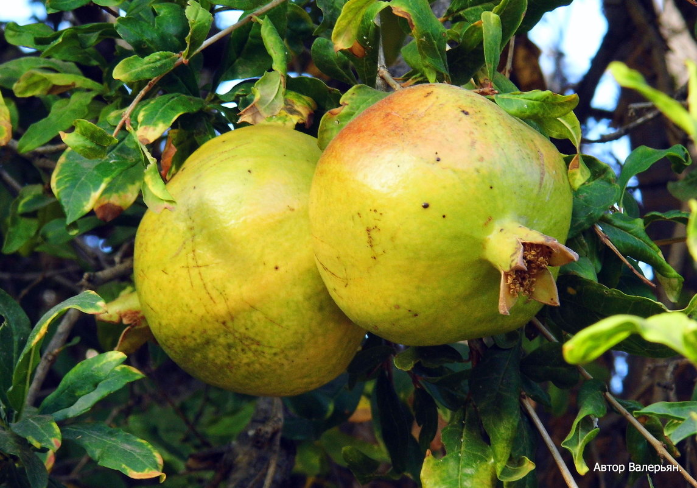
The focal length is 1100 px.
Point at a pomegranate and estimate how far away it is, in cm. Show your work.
Location: (439, 217)
Edges: (313, 180), (577, 257)
Size in pixels = sqrt((577 - 313)^2 + (257 - 180)^2) = 275 px
Physical size ≈ 8.3 cm
Distance = focal length * physical size / size in pixels = 1100 * 8.3 / 275 = 33.2 cm
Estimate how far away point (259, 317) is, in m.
0.371
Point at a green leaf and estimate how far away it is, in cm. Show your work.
Location: (498, 399)
Edges: (496, 347), (499, 478)
Size in pixels = sqrt((499 - 496)^2 + (478 - 347)^2) = 131 px
Physical size ≈ 4.7 cm
Distance = focal length * physical size / size in pixels = 1100 * 4.7 / 131 = 39.5 cm
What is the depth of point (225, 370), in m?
0.387
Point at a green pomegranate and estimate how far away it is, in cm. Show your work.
Location: (243, 270)
Edges: (222, 136), (264, 395)
Size in pixels = sqrt((264 - 222)^2 + (395 - 136)^2) = 262 px
Physical size ≈ 9.0 cm
Distance = focal length * physical size / size in pixels = 1100 * 9.0 / 262 = 37.8 cm
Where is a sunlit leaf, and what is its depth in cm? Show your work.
Location: (37, 339)
Edges: (8, 396), (87, 290)
Size in pixels = sqrt((87 - 8)^2 + (396 - 290)^2) = 132 px
Physical size ≈ 4.6 cm
Distance = focal length * physical size / size in pixels = 1100 * 4.6 / 132 = 38.3 cm
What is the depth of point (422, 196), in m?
0.326
